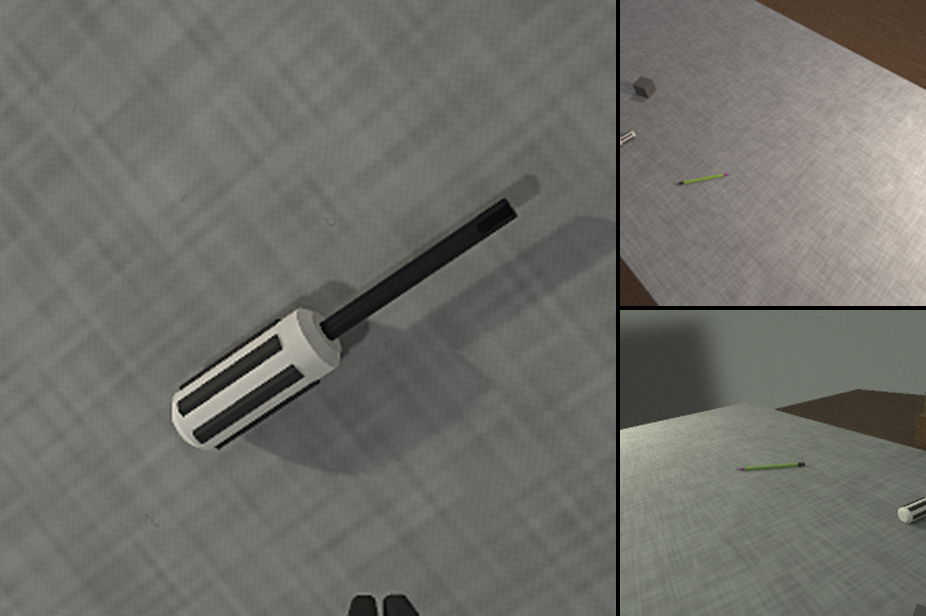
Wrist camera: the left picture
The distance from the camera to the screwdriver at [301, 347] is 25.2 centimetres.
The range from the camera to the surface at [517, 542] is 27.2 centimetres.
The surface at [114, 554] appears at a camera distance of 30.1 centimetres.
